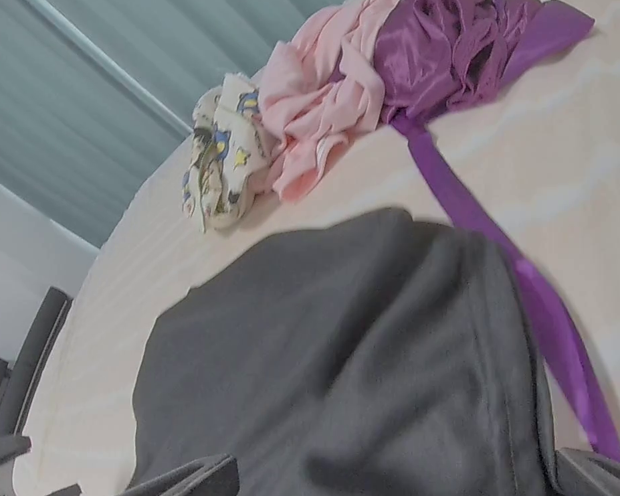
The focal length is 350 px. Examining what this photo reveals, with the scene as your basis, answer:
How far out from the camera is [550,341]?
0.10m

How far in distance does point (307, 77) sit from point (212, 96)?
12.4 centimetres

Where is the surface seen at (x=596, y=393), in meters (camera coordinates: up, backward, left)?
(-0.043, -0.076, -0.085)

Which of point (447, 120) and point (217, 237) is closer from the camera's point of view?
point (447, 120)

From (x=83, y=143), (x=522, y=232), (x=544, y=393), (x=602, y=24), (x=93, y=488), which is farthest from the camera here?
(x=83, y=143)

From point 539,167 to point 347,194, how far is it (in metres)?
0.14

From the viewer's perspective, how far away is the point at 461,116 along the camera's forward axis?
0.714 feet

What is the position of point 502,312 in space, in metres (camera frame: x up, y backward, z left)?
(-0.022, -0.105, -0.066)

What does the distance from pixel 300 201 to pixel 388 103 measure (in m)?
0.11

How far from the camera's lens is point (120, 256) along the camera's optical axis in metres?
0.97

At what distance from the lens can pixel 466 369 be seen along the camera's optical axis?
0.10 m

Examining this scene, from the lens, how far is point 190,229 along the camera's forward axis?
20.81 inches

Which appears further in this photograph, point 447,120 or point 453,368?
point 447,120

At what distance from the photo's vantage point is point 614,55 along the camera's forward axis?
5.74 inches

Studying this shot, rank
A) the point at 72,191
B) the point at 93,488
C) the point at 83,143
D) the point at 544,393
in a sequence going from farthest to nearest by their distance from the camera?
1. the point at 72,191
2. the point at 83,143
3. the point at 93,488
4. the point at 544,393

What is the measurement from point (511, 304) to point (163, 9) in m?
1.85

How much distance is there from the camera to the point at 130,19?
56.28 inches

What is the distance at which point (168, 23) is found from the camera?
1444mm

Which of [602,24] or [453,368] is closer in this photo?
[453,368]

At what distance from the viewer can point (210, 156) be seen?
0.36 m

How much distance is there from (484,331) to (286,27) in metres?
1.66

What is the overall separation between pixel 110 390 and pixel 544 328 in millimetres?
508

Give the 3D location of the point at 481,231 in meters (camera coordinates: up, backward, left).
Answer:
(0.008, -0.144, -0.077)
